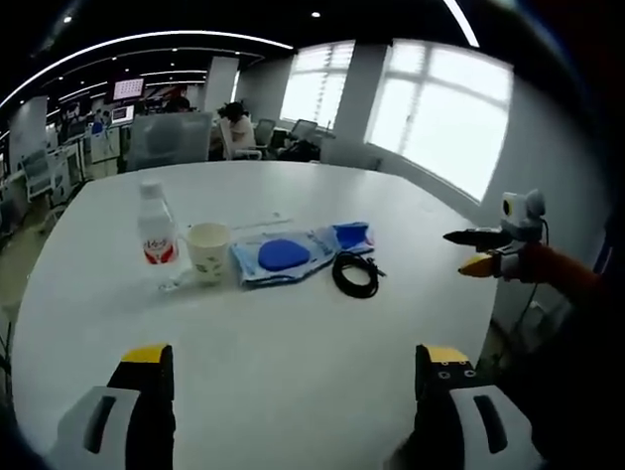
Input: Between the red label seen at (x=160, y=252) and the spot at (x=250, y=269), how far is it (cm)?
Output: My estimate is 15.7 cm.
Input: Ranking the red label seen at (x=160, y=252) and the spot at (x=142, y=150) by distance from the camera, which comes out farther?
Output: It's the spot at (x=142, y=150).
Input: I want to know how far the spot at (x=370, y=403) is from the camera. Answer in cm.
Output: Approximately 20.8 cm.
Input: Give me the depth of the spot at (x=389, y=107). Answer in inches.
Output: That's 91.5 in.
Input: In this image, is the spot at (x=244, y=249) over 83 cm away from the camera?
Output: nope
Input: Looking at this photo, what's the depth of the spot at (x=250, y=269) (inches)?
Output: The depth is 13.7 in.
